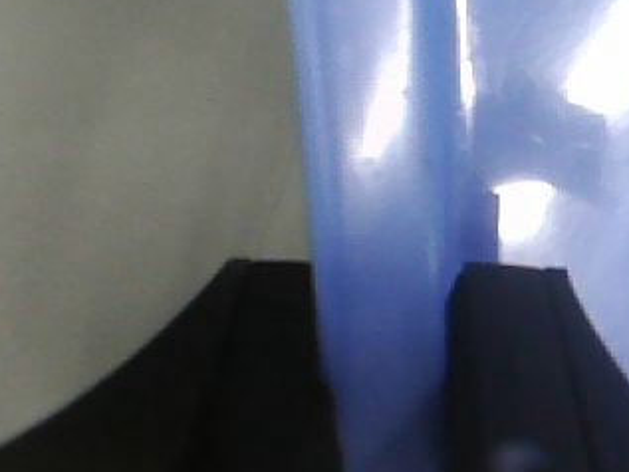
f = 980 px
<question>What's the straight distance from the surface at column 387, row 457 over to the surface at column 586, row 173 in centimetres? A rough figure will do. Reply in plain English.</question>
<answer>Somewhere around 7 centimeters.</answer>
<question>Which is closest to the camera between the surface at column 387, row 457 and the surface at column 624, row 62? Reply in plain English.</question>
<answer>The surface at column 387, row 457 is in front.</answer>
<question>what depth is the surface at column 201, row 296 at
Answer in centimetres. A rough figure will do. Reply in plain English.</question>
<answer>The depth is 10 centimeters.</answer>
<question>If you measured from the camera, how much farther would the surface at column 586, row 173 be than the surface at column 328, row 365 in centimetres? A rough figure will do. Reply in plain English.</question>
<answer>It's 5 centimeters deeper.</answer>
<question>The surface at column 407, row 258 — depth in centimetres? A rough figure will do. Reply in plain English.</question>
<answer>I'd say 10 centimeters.</answer>
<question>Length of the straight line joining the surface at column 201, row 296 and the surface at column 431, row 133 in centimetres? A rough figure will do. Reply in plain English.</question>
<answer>Approximately 3 centimeters.</answer>
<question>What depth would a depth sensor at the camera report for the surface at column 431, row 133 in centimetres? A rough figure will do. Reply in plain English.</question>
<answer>I'd estimate 11 centimeters.</answer>
